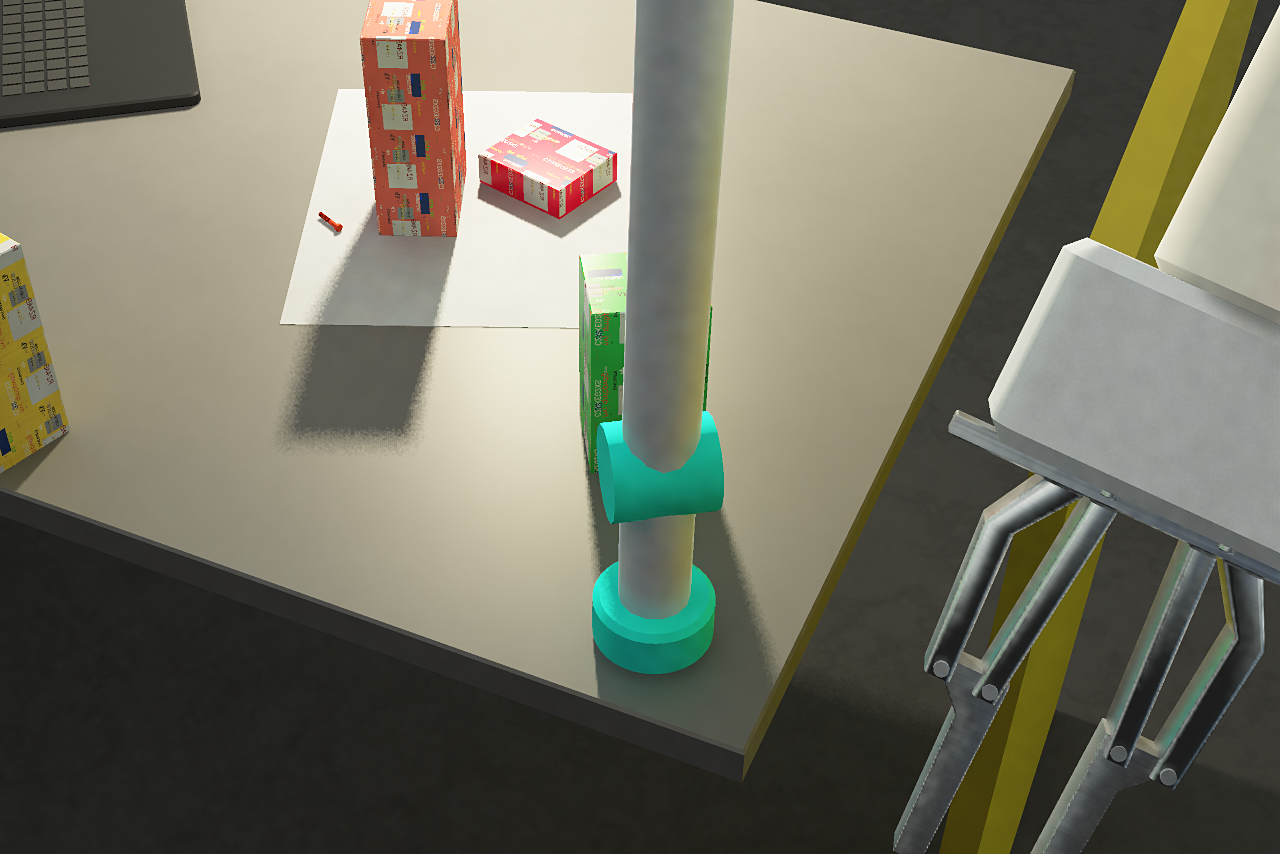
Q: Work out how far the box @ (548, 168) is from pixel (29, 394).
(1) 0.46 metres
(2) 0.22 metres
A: 1
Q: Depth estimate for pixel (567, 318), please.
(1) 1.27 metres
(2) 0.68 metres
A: 1
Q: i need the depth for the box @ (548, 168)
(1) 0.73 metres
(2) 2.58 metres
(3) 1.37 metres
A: 3
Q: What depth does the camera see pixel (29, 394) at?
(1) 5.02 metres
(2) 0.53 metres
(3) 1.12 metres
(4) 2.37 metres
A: 3
